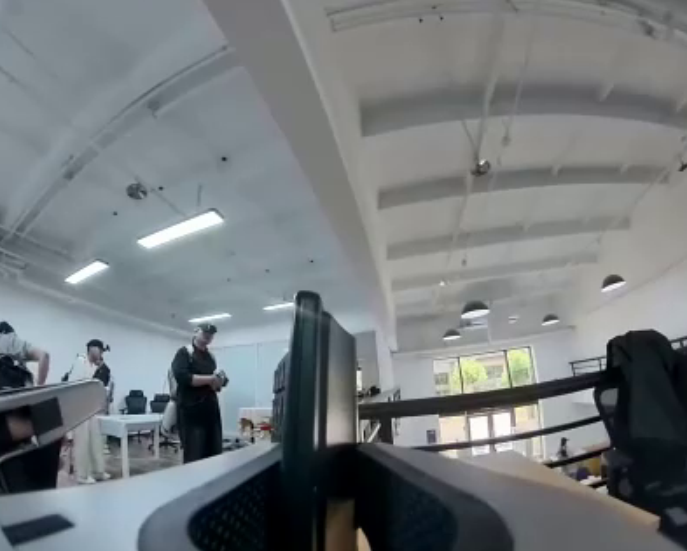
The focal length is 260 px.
Question: Need depth of pixel [513, 396] from the camera. [m] A rough figure will do.
Answer: around 1.2 m

Question: How far into the scene is pixel [159, 188], counting from the camera in m? A rough figure will do.
Answer: around 3.2 m

Question: does pixel [322, 280] exceed 5 m in distance from the camera
Yes or no?
Answer: yes

Question: Tell me by how much pixel [242, 394] is farther from the camera than pixel [180, 168]. [m] A rough figure will do.
Answer: around 3.5 m

Question: Camera distance of pixel [228, 256] in m? A rough figure will do.
Answer: around 5.3 m

